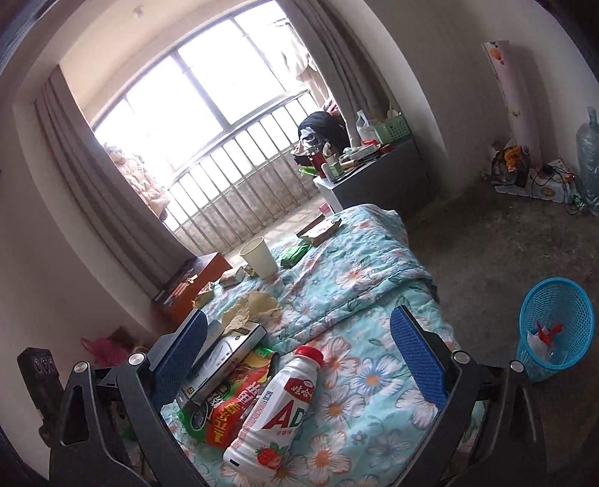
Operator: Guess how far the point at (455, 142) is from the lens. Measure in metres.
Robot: 0.979
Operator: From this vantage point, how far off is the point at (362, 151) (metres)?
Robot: 1.153
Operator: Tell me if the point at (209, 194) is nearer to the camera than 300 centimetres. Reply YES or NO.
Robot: YES.
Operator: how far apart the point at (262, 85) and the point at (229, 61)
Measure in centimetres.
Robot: 51.7
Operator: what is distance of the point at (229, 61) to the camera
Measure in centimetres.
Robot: 184.2
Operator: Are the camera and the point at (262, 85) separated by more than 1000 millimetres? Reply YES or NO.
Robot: YES.
